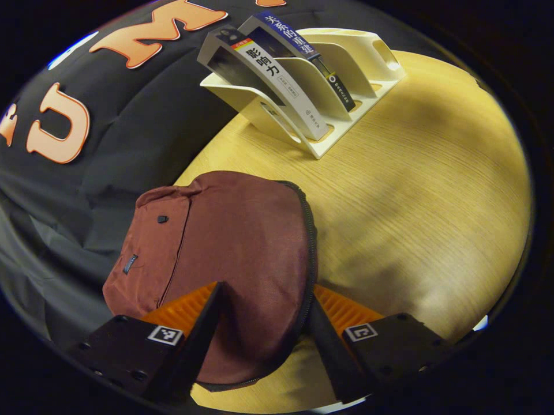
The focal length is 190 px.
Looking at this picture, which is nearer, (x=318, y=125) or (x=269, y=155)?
(x=318, y=125)

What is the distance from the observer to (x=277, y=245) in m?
0.149

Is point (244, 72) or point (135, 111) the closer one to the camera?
point (244, 72)

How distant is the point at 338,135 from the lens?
0.821 feet

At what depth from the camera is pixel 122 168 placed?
1.458 feet

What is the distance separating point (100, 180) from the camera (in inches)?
16.21

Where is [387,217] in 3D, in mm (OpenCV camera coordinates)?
(116, 11, 169)

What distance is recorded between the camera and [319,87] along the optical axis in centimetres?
20.2

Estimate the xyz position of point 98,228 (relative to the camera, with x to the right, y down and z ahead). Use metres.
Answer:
(-0.645, 0.087, 0.435)

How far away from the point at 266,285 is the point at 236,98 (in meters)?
0.283

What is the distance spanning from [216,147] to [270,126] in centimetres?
30.4

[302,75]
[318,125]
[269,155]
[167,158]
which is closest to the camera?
[302,75]

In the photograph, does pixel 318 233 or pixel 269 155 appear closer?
pixel 318 233

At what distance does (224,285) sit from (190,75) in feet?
2.042

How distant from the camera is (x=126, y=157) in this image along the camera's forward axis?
431 millimetres

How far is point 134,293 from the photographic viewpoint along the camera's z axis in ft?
0.679

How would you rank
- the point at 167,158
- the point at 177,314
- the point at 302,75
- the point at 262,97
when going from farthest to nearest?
the point at 167,158 > the point at 302,75 > the point at 262,97 > the point at 177,314

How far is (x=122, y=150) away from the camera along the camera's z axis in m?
0.408

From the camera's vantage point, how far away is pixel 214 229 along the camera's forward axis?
20.0 centimetres

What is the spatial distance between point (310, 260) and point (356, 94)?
0.348 m

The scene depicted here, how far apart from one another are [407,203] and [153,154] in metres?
0.668

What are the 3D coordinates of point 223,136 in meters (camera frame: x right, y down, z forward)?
(-0.165, -0.260, 0.535)

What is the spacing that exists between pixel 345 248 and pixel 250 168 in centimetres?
25.5
